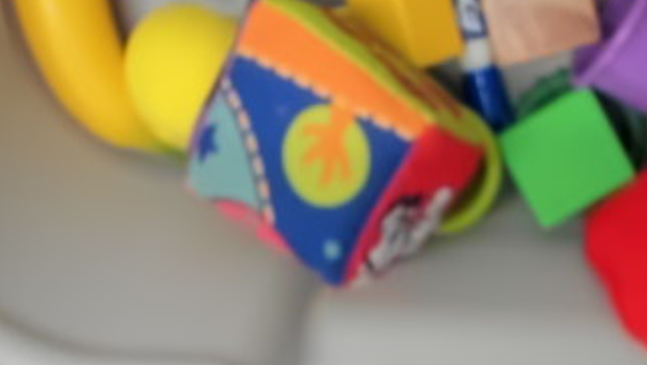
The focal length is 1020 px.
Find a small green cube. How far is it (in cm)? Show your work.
Location: (565, 154)
Edges: (518, 185), (614, 129)
Span in pixels = sqrt((614 - 518)**2 + (185 - 129)**2) = 111 px
Physical span ~ 4.6 cm
Depth = focal length * physical span / span in pixels = 1020 * 4.6 / 111 = 42.3 cm
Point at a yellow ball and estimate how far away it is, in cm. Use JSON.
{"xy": [180, 47], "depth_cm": 39.8}
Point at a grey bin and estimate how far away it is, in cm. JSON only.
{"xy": [53, 253], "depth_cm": 40.3}
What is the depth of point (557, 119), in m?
0.43
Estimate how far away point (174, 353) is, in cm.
38.2
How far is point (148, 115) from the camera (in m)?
0.41
